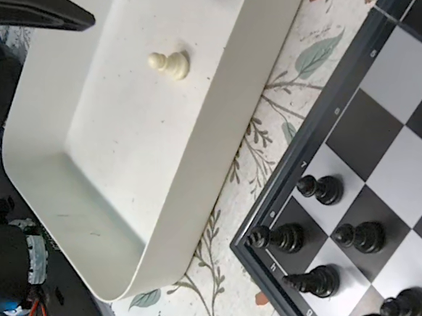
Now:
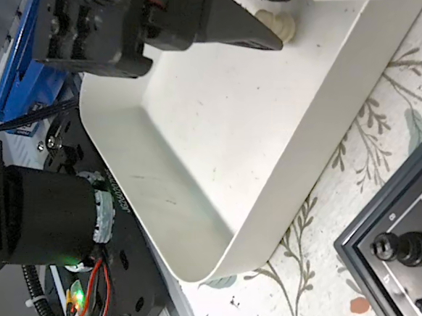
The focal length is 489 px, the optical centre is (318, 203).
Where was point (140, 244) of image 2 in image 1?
[73, 278]
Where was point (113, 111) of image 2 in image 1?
[38, 159]
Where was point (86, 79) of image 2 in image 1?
[7, 129]
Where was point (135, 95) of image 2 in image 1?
[58, 141]
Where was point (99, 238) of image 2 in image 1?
[34, 279]
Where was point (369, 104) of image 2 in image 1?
[253, 122]
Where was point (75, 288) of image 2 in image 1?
out of view
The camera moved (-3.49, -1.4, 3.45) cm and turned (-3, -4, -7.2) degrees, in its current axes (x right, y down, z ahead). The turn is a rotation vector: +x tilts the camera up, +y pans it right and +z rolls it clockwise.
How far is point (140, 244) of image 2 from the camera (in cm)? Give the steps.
Same point in image 1: (73, 278)
Lens distortion: small, but non-square pixels can throw off triangulation
Estimated depth ≈ 32.7 cm
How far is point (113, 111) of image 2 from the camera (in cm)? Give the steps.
Same point in image 1: (38, 159)
Lens distortion: small, but non-square pixels can throw off triangulation
Estimated depth ≈ 33.9 cm
